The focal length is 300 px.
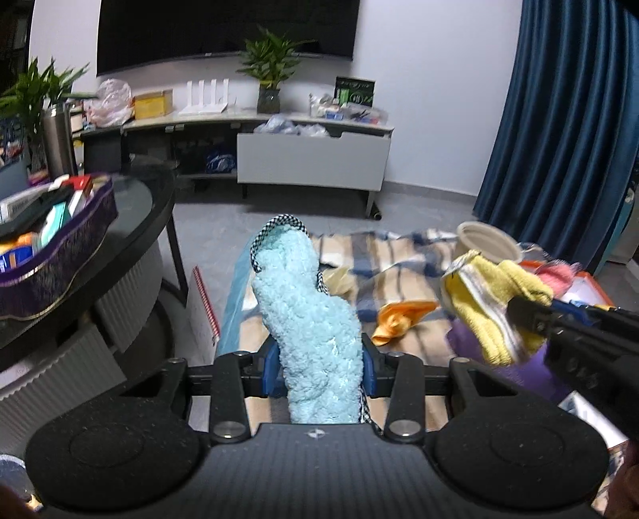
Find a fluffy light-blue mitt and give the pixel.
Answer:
(308, 315)

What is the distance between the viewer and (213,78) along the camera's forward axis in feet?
3.99

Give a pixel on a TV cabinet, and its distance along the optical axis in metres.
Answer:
(312,160), 1.118 metres

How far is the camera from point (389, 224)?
139.0 centimetres

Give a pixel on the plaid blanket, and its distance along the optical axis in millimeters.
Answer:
[383, 264], 431 millimeters

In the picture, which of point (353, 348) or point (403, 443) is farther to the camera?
point (353, 348)

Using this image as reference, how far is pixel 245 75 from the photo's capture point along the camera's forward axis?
1226mm

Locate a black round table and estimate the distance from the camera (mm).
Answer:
[136, 240], 347 mm

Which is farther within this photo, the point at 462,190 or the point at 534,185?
the point at 462,190

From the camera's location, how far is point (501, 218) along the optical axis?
1.39 meters

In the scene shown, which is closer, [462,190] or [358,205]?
[358,205]

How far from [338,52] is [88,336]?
58.54 inches

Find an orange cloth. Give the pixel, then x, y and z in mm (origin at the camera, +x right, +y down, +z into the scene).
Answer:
(399, 317), at (86, 48, 304)

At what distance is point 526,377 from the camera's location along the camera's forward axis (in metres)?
0.20

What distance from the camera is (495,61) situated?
1148mm

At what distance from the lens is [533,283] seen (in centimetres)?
16.4

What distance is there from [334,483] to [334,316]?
90mm

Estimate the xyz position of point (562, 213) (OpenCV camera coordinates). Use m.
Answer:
(1.021, -0.250, 0.911)

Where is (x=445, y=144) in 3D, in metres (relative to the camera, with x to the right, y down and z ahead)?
(0.753, -0.763, 1.525)

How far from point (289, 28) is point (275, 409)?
1.53 meters

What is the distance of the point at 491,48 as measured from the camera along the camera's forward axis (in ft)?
3.60

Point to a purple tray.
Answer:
(60, 256)

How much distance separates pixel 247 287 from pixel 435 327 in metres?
0.24
